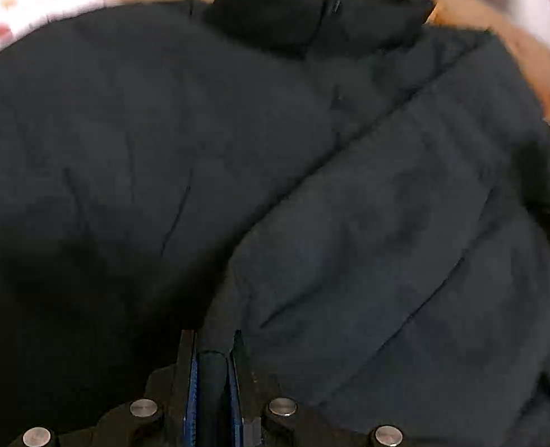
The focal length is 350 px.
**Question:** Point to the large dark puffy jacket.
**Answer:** [103, 176]

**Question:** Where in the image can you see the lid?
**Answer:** no lid in this image

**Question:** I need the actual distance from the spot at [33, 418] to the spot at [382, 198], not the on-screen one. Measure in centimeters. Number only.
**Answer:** 20.1

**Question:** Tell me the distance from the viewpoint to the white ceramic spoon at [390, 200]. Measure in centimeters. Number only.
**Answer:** not visible

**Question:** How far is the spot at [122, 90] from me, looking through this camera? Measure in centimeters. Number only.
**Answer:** 15.9

